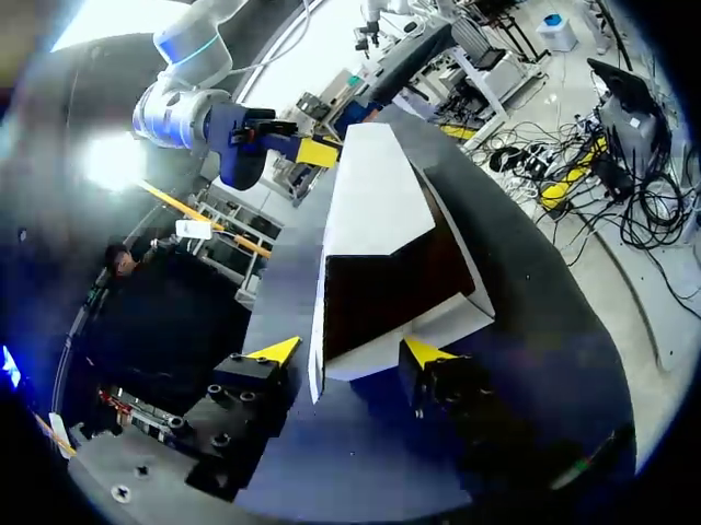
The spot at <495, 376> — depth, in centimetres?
Somewhere near 9.3 centimetres.

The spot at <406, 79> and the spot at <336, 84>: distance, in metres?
Roughly 3.611 metres.

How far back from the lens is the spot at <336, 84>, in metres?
Approximately 3.569 metres.

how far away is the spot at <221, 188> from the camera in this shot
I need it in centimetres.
I'd say 362.8 centimetres.

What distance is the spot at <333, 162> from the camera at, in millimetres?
It's 220 millimetres away.

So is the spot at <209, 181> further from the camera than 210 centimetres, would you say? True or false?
True.

